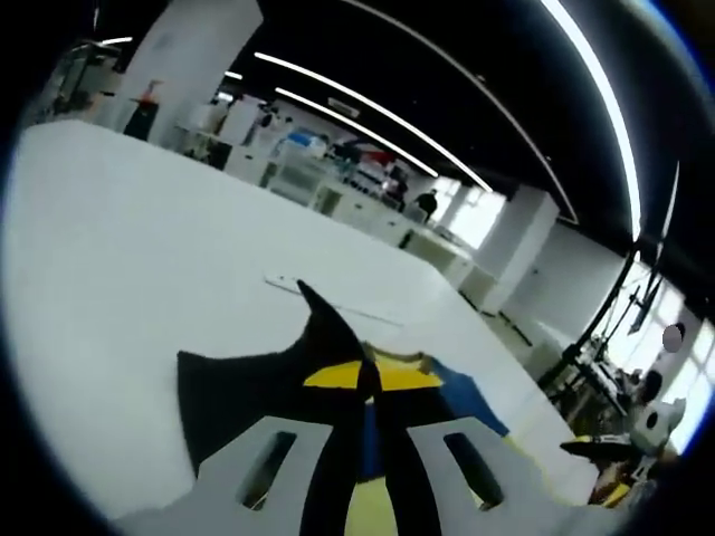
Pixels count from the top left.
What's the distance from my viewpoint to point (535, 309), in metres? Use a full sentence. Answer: From the viewpoint of this photo, point (535, 309) is 3.86m away.
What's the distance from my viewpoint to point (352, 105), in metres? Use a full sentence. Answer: From the viewpoint of this photo, point (352, 105) is 5.39m away.
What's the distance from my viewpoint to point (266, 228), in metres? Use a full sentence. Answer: From the viewpoint of this photo, point (266, 228) is 0.54m away.
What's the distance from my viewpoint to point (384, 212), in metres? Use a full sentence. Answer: From the viewpoint of this photo, point (384, 212) is 2.42m away.
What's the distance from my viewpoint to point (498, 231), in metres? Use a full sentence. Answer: From the viewpoint of this photo, point (498, 231) is 4.18m away.
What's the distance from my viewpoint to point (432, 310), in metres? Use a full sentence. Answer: From the viewpoint of this photo, point (432, 310) is 0.62m away.
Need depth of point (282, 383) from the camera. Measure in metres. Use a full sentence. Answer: Point (282, 383) lies at roughly 0.20m from the camera.
